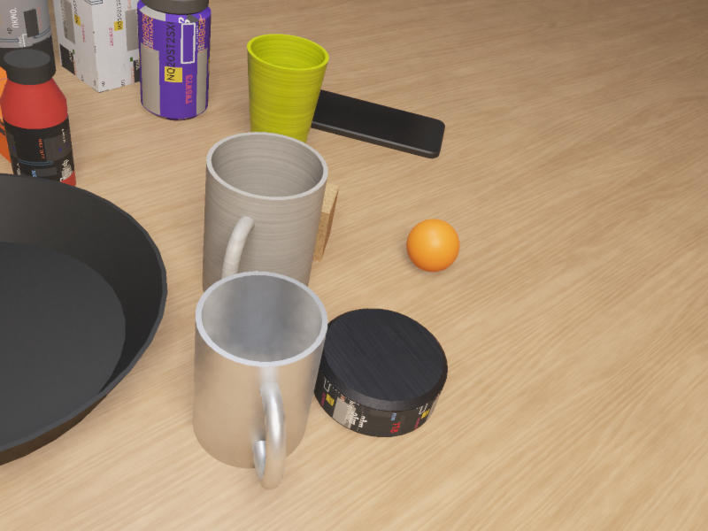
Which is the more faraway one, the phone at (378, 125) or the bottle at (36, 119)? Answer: The phone
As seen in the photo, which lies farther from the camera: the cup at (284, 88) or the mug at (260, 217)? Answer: The cup
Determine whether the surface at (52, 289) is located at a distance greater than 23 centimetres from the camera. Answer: Yes
